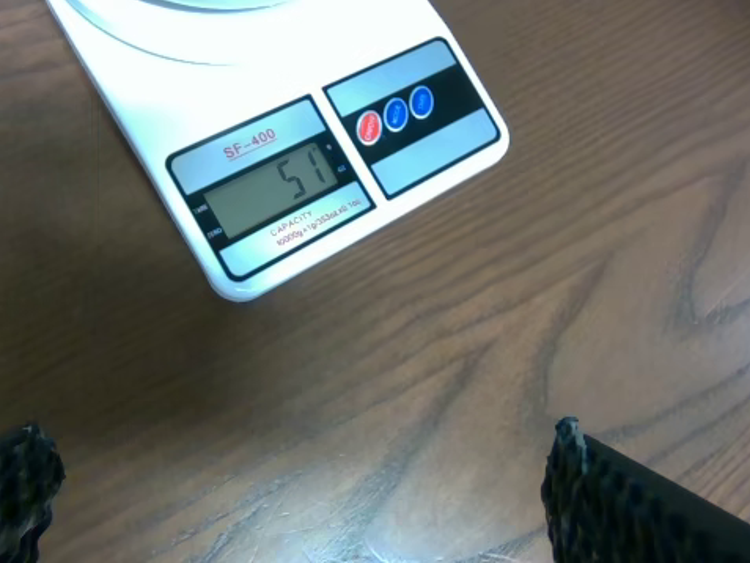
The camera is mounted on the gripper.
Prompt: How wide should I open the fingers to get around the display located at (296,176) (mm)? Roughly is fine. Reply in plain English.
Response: It measures about 20mm.

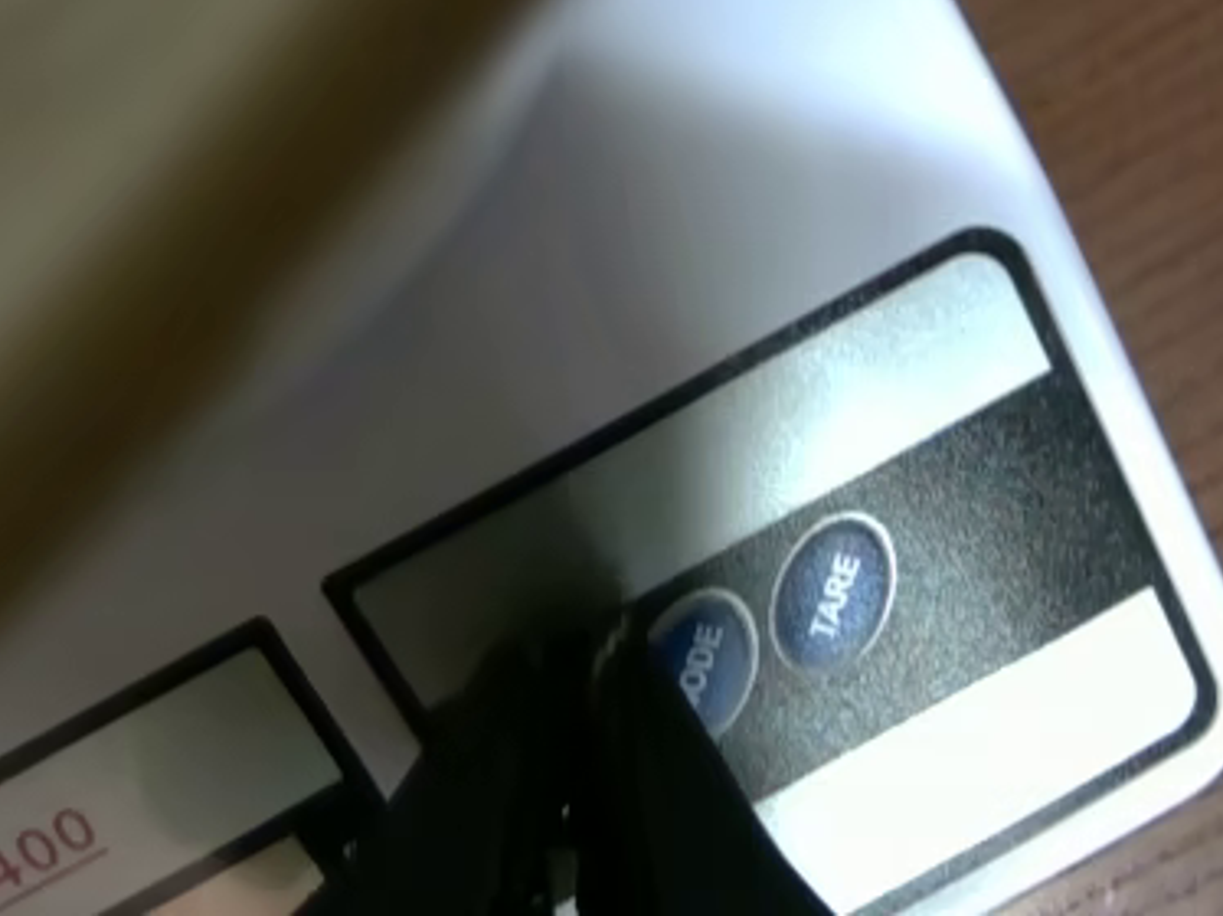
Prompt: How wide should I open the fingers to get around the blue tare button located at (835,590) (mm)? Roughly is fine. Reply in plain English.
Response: It measures about 11mm.

